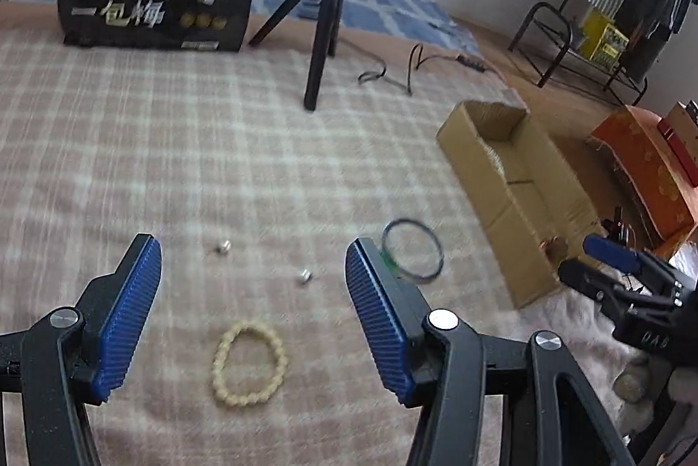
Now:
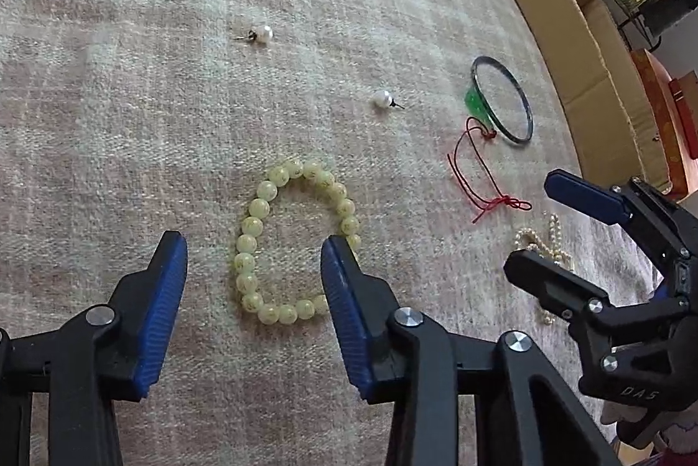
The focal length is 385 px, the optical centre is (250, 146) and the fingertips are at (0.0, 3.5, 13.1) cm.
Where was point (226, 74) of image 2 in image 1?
[203, 274]
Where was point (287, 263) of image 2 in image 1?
[242, 374]
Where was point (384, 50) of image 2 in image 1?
[307, 241]
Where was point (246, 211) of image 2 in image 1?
[217, 349]
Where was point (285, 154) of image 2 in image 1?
[238, 316]
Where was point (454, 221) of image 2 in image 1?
[358, 344]
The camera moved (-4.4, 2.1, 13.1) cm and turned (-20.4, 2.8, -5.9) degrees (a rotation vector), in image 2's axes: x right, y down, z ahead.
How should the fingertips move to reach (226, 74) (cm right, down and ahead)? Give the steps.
In image 1: (203, 274)
Lens distortion: too large to triangulate
Depth ≈ 16.2 cm
Right of the camera = (x − centre x) × depth / focal length = (226 − 250) × 16.2 / 385 = -1.0 cm
Down from the camera = (y − centre y) × depth / focal length = (74 − 146) × 16.2 / 385 = -3.0 cm
Offset = (right, down, depth) − fingertips = (-1.0, -3.0, 16.2) − (0.0, 3.5, 13.1) = (-1.0, -6.5, 3.1) cm
Between the fingers? no
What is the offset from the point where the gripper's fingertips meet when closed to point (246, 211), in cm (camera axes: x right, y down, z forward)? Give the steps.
In image 1: (217, 349)
Lens distortion: too large to triangulate
Depth ≈ 14.3 cm
Right of the camera = (x − centre x) × depth / focal length = (246 − 250) × 14.3 / 385 = -0.1 cm
Down from the camera = (y − centre y) × depth / focal length = (211 − 146) × 14.3 / 385 = 2.4 cm
Offset = (right, down, depth) − fingertips = (-0.1, 2.4, 14.3) − (0.0, 3.5, 13.1) = (-0.1, -1.1, 1.2) cm
Between the fingers? maybe
